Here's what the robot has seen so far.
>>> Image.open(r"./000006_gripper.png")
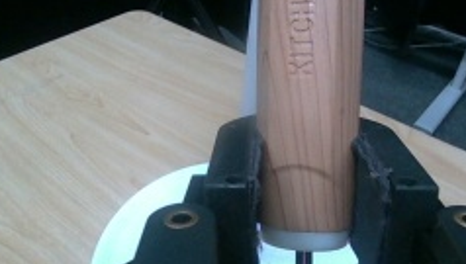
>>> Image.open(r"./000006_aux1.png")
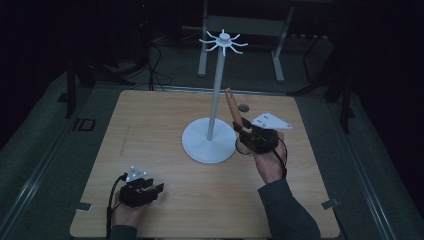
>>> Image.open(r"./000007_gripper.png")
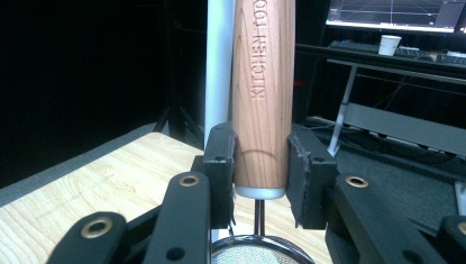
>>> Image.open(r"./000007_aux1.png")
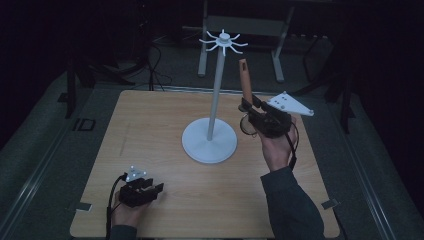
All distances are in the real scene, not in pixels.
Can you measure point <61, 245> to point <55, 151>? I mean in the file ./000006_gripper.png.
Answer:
Roughly 11.3 cm in a straight line.
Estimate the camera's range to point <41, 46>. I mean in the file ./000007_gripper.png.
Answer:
Estimated at 105.5 cm.
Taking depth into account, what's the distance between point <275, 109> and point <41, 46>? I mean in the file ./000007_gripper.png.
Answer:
I'd say 133.2 cm.
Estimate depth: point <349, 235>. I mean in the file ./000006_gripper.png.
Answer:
Approximately 9.5 cm.
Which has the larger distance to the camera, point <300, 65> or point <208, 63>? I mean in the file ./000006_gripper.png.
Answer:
Probably point <208, 63>.
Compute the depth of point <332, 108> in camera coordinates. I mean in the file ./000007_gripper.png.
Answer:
That's 198.8 cm.
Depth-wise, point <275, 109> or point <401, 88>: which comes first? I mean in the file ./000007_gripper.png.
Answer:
Point <275, 109> is closer.
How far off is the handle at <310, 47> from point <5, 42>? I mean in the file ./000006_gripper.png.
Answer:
Roughly 145.8 cm in a straight line.
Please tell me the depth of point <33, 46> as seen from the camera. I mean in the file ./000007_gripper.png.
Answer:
It's about 103.2 cm away.
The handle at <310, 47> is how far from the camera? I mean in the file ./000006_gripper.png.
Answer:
About 9.0 cm from the camera.
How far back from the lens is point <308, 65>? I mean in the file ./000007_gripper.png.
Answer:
Somewhere near 173.1 cm.
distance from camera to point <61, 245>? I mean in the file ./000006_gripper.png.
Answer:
Approximately 33.1 cm.
